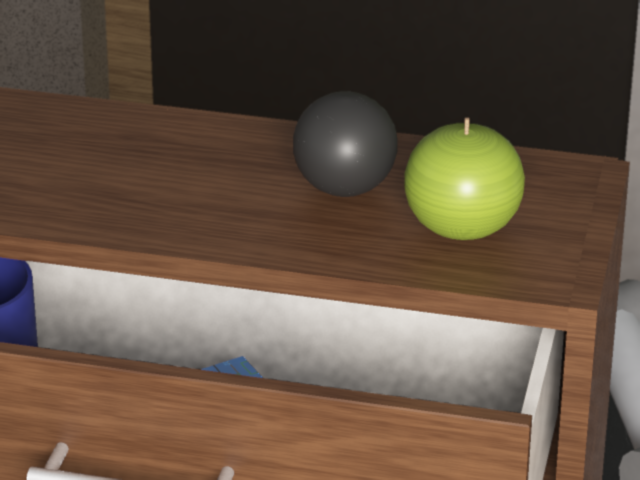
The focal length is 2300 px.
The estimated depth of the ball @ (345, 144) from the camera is 5 ft.
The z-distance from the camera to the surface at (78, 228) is 5 ft.
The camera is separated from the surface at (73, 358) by 4 ft.
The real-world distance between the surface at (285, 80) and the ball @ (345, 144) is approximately 7 ft.
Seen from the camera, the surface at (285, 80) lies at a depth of 12 ft.
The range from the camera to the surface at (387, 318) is 5 ft.
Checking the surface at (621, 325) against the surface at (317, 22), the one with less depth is the surface at (621, 325).
